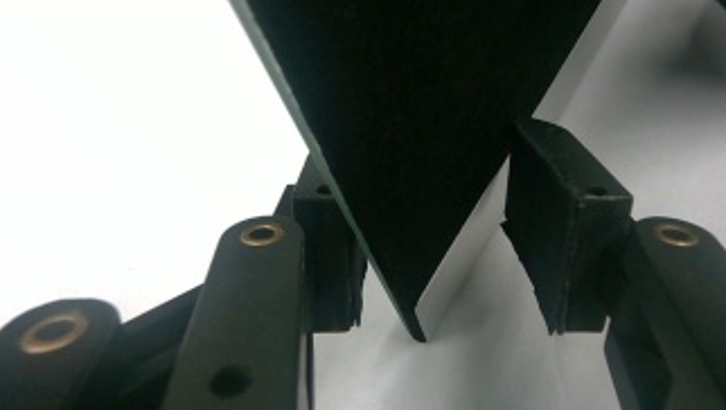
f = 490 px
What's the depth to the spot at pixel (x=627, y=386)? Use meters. About 0.072m.
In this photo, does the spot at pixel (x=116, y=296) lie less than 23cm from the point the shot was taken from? Yes.
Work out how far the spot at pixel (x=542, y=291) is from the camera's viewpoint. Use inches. About 3.5in.
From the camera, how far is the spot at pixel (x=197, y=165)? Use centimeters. About 16.7cm.
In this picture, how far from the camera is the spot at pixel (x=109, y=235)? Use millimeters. About 161mm.
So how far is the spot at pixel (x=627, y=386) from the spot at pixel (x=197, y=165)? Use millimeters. About 140mm.
